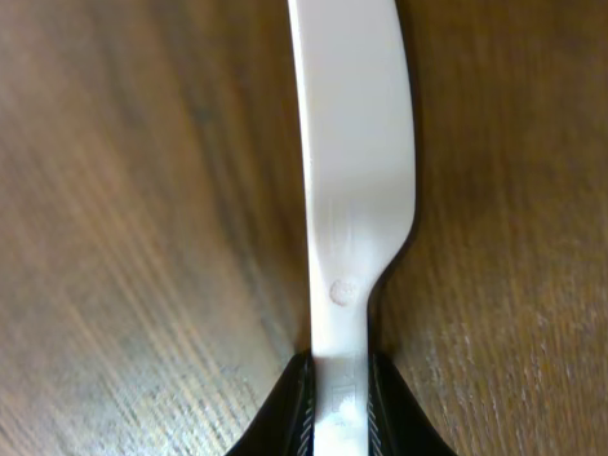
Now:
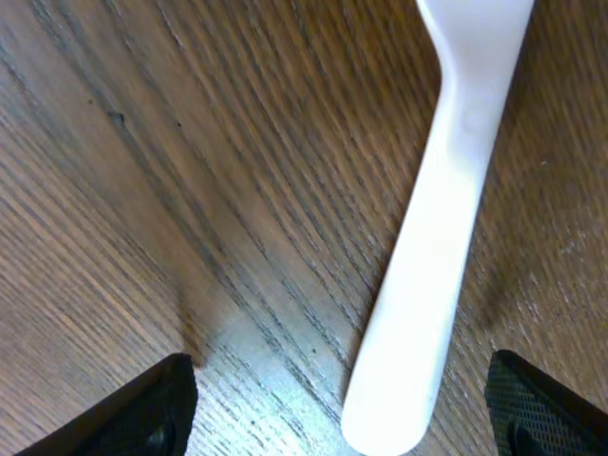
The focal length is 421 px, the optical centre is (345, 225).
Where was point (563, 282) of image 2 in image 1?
[568, 355]
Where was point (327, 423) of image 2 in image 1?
out of view
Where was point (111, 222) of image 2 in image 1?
[158, 220]
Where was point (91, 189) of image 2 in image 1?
[148, 182]
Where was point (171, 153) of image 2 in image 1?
[241, 163]
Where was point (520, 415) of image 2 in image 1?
on the gripper
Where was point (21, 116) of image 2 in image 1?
[99, 95]
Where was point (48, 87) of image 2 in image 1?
[138, 73]
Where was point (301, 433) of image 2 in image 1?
out of view
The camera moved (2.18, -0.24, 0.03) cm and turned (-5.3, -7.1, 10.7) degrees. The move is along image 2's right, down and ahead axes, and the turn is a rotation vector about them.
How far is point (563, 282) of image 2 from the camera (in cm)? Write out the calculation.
Same point in image 1: (568, 355)
Lens distortion: small
Without the rotation = (568, 355) rotated by (5.3, 7.1, -10.7) degrees = (653, 271)
Disparity in x = 653 - 563 = 90 px
Pixels from centre = 653 - 345 = 308 px
Depth = (focal length × move right - pixels from centre × move ahead) / disparity = (421 × 2.18 - 308 × 0.03) / 90 = (917.78 - 9.24) / 90 = 908.54 / 90 = 10.1 cm
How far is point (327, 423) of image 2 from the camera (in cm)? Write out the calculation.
Same point in image 1: out of view, so can't triangulate
Depth ≈ 11.1 cm
